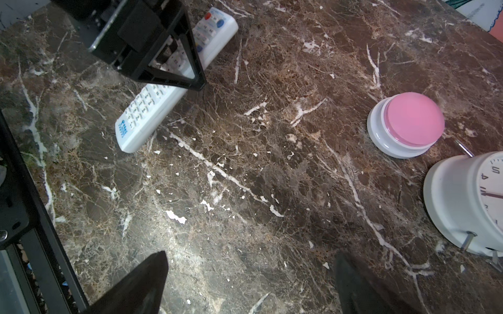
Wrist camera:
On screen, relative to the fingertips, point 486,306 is lower.
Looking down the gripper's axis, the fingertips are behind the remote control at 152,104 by 14 cm.
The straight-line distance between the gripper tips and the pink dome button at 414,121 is 27 cm.
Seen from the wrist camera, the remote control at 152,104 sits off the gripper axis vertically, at 5 cm up.
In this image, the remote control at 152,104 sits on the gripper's left.
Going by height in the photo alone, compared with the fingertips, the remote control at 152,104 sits higher.
